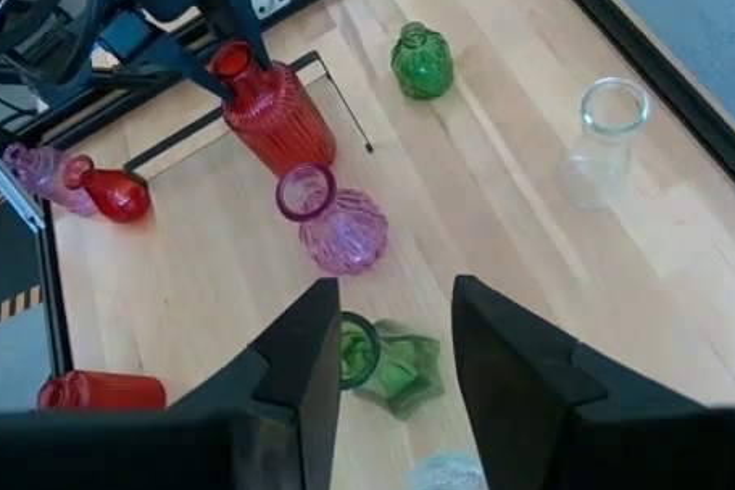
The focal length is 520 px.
Does a band rising from the image's bottom edge touch the ribbed red vase at (81, 390) before it touches the pink translucent bottle-shaped vase at (339, 216)?
=> yes
From the camera's view, is the claim 'the ribbed red vase at (81, 390) is not right of the pink translucent bottle-shaped vase at (339, 216)' mistaken?
=> no
Suppose the image is rotated so its right edge becomes the top edge. Would the ribbed red vase at (81, 390) be above or below the pink translucent bottle-shaped vase at (339, 216)?
=> below
